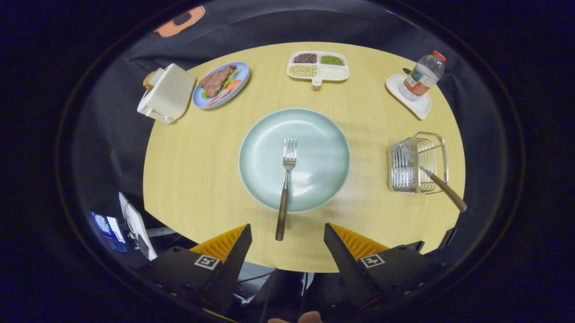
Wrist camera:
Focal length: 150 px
How far is point 277,203 from where the picture was taken? A rough figure will do. -> 245 mm or so.
Depth-wise, point 370,74 or point 371,173: which comes first? -> It's point 371,173.
Compute the norm of the vector from point 370,74 to point 302,206. A rough figure will do. -> That's roughly 413 mm.
I'm checking: point 302,206 further than 500 mm from the camera? -> no
Can you estimate how far point 277,203 is from point 275,259? A rough figure will do. -> I get 151 mm.
